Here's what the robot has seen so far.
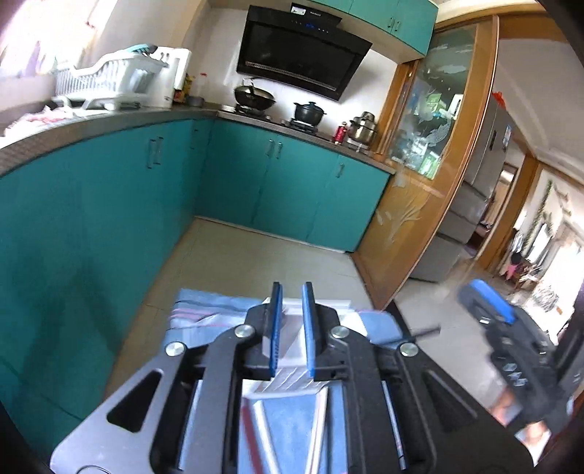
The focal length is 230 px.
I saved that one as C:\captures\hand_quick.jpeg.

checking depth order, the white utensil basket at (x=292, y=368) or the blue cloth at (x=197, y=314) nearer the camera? The white utensil basket
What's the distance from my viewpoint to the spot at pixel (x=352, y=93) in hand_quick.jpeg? 1.61 m
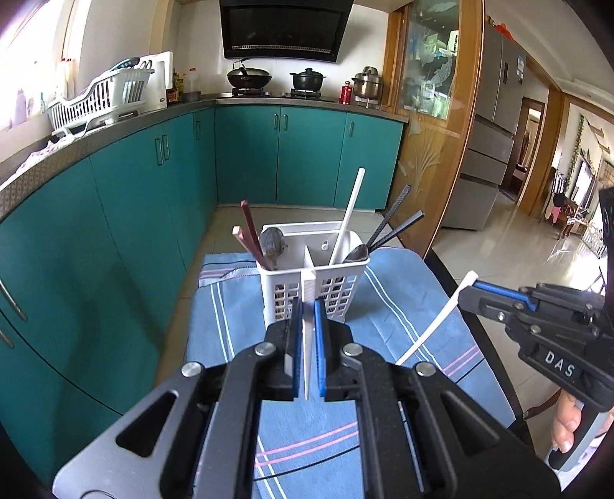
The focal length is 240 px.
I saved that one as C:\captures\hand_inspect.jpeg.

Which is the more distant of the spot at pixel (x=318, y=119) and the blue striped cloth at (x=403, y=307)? The spot at pixel (x=318, y=119)
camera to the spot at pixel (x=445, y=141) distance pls 1.01 m
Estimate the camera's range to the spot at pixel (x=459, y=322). 0.40 m
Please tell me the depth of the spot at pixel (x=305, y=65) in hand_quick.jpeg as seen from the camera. 1.34 m
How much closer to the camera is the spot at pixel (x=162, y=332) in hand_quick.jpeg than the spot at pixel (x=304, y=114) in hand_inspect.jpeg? 0.57 m
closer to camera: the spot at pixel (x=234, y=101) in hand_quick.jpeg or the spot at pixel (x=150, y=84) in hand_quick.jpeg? The spot at pixel (x=150, y=84) in hand_quick.jpeg
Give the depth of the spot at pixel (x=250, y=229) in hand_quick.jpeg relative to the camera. 1.61 m
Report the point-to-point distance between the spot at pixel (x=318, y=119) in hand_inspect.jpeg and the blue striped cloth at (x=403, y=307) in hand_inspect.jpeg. 1.28 m
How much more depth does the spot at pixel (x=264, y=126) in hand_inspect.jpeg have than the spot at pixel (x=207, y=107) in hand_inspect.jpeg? 0.25 m
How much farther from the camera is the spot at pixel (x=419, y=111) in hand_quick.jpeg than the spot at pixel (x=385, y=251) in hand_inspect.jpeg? 0.71 m
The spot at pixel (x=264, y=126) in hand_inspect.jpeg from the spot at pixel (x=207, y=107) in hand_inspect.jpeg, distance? 0.39 m
